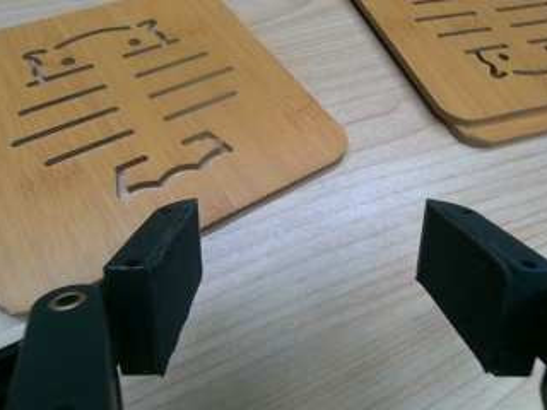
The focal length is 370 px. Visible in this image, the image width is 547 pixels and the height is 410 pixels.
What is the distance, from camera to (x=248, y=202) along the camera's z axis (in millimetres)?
141

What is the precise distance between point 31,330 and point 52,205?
8.7cm

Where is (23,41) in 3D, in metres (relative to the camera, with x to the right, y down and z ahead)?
(-0.119, -0.078, 0.175)

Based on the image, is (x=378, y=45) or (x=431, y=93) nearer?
(x=431, y=93)

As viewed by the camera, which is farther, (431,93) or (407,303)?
(431,93)

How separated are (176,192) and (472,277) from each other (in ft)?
0.339

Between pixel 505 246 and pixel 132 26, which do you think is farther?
pixel 132 26

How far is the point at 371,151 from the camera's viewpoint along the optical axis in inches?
6.32

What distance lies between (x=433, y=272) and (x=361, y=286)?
1.58 inches

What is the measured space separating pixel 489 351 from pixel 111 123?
0.498 feet

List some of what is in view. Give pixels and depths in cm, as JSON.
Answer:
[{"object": "single coaster", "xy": [117, 128], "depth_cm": 15.4}]

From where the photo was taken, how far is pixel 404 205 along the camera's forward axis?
0.147 m

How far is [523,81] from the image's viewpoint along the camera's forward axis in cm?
18.3

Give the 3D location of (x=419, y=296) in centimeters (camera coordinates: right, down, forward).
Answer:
(5.1, 3.2, 12.9)

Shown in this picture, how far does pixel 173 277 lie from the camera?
0.078 m

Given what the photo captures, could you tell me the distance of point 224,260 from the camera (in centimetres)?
12.9

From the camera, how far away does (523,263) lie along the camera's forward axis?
0.067 meters

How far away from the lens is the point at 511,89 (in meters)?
0.179
